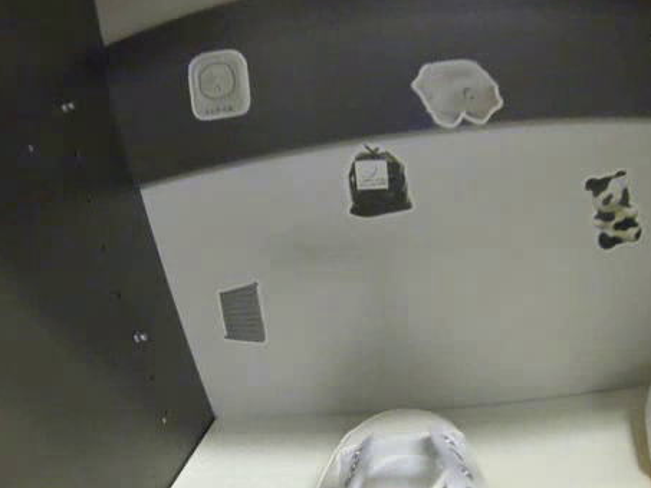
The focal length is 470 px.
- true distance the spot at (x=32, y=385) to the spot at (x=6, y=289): 5.1 cm.
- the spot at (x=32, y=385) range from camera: 16.4 cm.
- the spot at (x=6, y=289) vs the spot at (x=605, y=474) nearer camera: The spot at (x=6, y=289).
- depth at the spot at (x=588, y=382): 27.7 cm.
